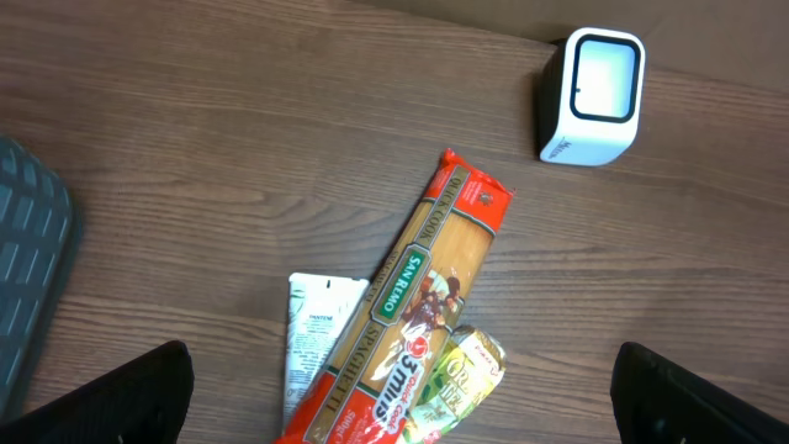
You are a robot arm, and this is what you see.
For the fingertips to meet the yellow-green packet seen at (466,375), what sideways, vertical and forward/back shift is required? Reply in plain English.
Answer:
60mm to the right, 194mm down and 178mm forward.
